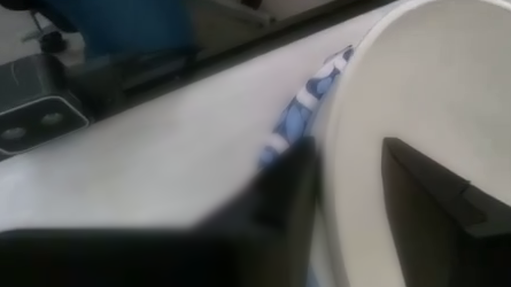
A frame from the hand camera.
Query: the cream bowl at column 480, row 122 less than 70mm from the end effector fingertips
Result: No.
